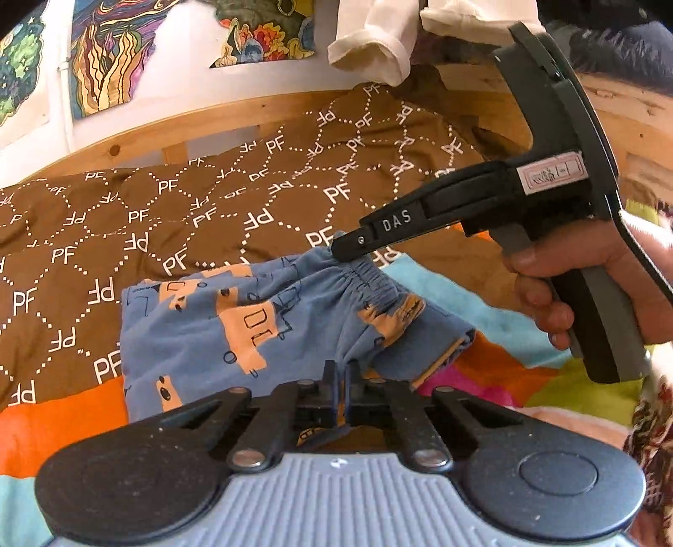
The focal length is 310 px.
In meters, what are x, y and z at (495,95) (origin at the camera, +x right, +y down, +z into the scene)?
(0.286, -0.353, 0.451)

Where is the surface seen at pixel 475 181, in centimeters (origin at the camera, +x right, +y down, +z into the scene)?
(5.3, -4.1, 11.1)

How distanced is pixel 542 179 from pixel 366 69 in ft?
1.47

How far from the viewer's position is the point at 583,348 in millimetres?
121

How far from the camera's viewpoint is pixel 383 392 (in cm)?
9.2

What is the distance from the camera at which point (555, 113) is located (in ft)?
0.29

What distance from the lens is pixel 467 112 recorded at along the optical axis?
0.52 meters

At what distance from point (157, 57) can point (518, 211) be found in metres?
0.62

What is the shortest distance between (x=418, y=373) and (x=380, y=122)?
40.1 cm

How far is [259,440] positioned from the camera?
0.06 metres

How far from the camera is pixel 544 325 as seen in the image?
0.13 meters

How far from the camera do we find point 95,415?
0.16m

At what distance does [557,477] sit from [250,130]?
585mm

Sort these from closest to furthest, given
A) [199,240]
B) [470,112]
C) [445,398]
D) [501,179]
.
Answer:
[445,398] → [501,179] → [199,240] → [470,112]

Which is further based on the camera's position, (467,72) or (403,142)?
(467,72)

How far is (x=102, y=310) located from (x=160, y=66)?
0.46m

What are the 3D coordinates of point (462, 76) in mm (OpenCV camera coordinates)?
(249, -430, 503)

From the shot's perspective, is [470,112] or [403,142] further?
[470,112]

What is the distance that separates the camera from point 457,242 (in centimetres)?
30.5

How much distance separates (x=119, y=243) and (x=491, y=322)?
37.2 centimetres

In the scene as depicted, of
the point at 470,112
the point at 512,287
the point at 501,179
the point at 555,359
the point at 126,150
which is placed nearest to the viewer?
the point at 501,179

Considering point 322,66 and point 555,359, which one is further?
point 322,66

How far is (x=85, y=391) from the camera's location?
16.6cm
